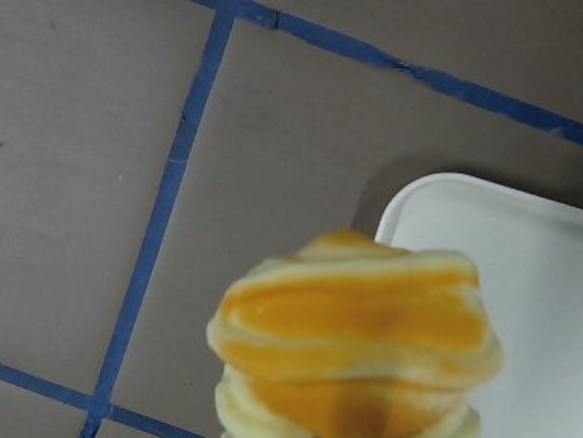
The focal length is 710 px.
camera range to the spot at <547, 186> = 35.9 centimeters
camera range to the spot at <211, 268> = 38.2 centimeters
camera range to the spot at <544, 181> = 35.8 centimeters
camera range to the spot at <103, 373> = 40.2 centimeters
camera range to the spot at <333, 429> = 14.8 centimeters
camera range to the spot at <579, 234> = 36.1 centimeters
